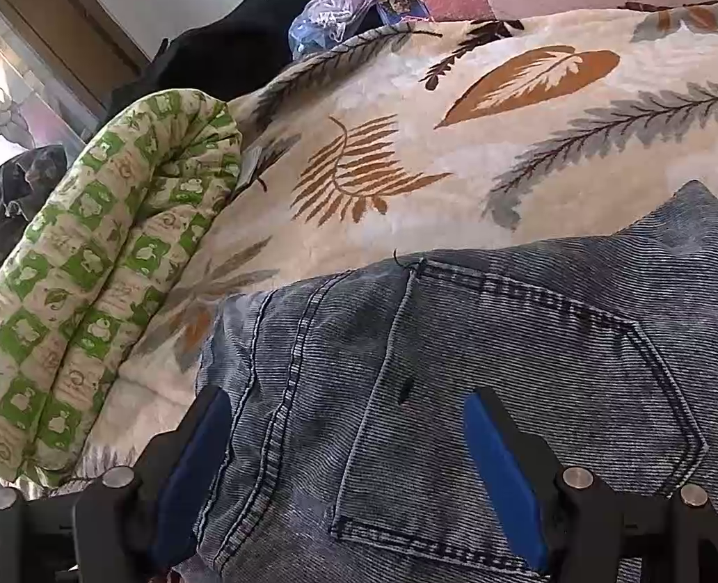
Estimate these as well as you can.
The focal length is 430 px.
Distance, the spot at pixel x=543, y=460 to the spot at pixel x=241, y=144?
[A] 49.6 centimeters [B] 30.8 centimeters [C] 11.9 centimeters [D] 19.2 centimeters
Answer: [A] 49.6 centimeters
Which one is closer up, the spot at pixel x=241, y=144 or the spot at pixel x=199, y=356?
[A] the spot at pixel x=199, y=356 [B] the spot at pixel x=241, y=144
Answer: [A] the spot at pixel x=199, y=356
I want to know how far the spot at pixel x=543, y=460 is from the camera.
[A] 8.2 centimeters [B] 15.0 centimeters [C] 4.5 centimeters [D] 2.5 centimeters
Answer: [A] 8.2 centimeters
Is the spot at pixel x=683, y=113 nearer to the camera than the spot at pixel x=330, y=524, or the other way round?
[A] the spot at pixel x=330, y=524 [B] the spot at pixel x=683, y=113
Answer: [A] the spot at pixel x=330, y=524
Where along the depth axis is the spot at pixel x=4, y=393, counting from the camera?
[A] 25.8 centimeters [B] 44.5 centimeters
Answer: [A] 25.8 centimeters
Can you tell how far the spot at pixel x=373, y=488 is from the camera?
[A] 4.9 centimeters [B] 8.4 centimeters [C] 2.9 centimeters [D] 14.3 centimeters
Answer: [D] 14.3 centimeters
